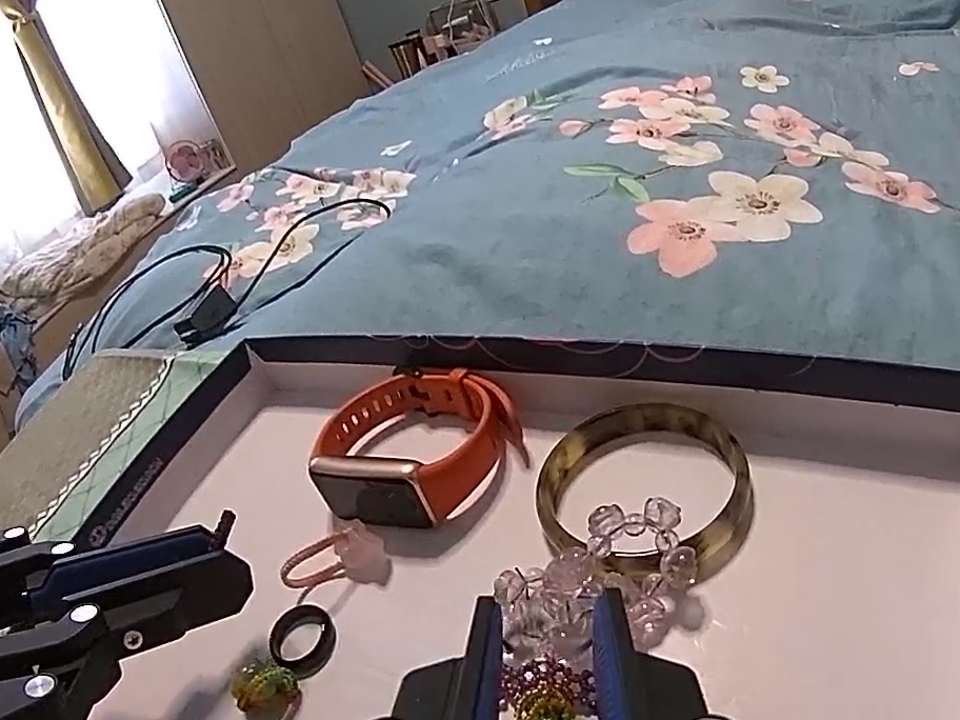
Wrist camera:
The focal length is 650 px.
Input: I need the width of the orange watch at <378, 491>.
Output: 6.9 cm
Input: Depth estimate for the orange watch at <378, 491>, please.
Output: 19.4 cm
